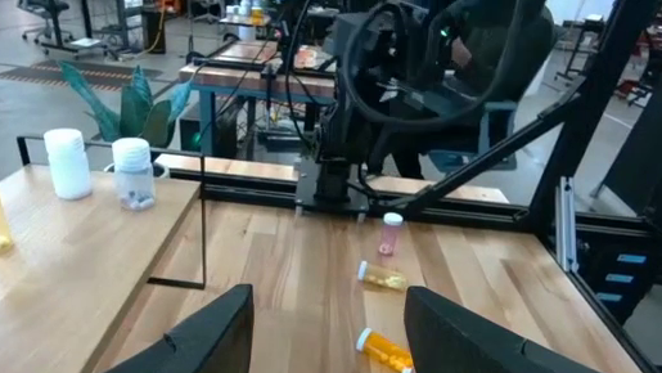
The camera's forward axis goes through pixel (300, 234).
From the gripper's fingertips, what is the position of the orange medicine bottle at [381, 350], in cm? Axes: x right, y up, z backward.
Answer:
7.8, -10.7, -34.1
